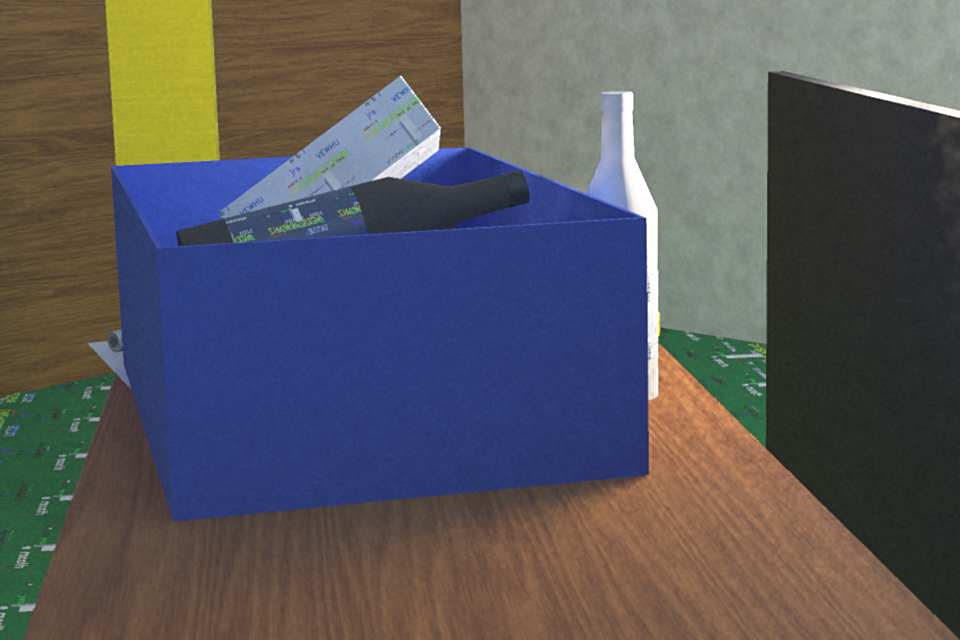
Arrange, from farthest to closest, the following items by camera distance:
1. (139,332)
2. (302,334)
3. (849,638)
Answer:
(139,332)
(302,334)
(849,638)

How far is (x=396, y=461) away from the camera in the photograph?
1.52 m

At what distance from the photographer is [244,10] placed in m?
5.05

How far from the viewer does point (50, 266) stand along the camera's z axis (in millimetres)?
4705

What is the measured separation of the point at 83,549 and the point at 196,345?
0.18 metres

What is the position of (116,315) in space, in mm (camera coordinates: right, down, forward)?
(-953, -12, 4868)

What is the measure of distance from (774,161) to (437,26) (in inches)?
136.30

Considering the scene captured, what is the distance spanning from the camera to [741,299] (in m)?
5.06

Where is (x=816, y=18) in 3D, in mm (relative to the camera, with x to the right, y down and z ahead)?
(861, -772, 4753)

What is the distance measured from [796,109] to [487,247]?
728mm

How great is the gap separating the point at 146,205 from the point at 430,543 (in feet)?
2.46

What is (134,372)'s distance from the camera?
6.089 feet

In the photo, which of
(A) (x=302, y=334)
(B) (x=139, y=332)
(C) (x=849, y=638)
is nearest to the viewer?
(C) (x=849, y=638)

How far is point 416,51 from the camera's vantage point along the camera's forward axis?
5523 mm

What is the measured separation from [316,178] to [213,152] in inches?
58.48

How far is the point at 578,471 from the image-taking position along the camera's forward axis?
1557 mm

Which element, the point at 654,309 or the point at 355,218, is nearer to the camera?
the point at 355,218

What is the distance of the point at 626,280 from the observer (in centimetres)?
153.6

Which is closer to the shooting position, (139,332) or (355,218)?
(355,218)

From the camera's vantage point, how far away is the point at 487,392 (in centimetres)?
152.4

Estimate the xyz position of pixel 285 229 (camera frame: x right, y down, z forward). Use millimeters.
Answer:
(-162, -75, 1544)

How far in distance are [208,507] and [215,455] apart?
43 mm

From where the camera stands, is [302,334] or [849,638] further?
[302,334]
